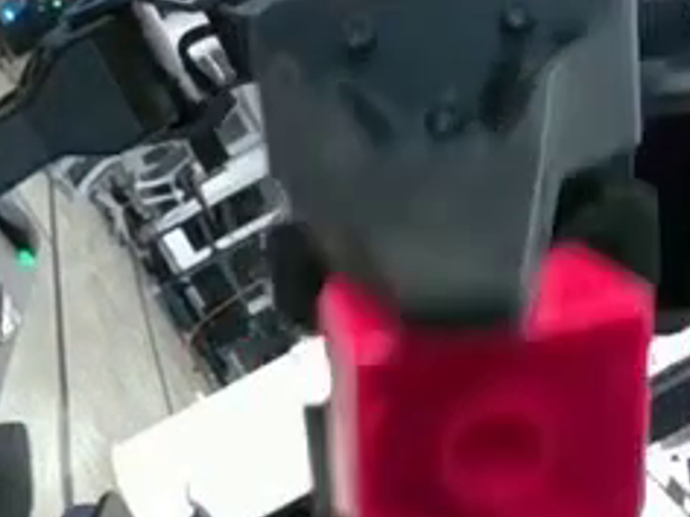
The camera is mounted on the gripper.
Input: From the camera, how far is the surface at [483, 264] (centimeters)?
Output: 9.9 cm
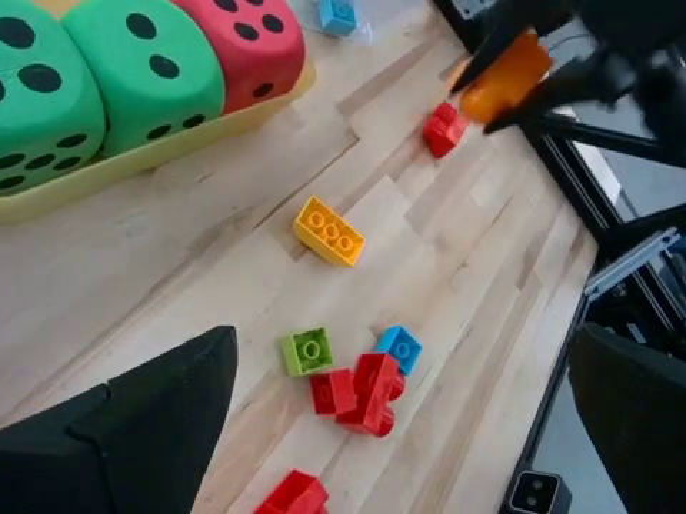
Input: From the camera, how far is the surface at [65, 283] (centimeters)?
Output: 29.8 cm
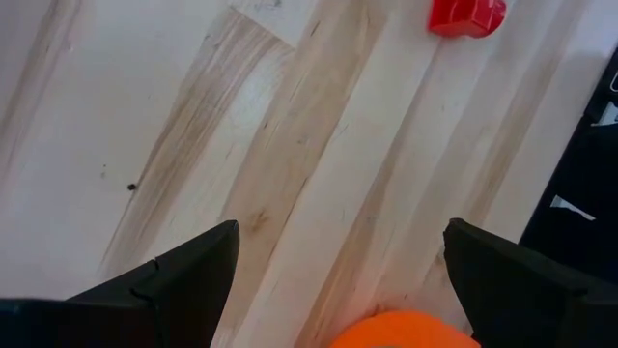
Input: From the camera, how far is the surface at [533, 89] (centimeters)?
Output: 25.6 cm
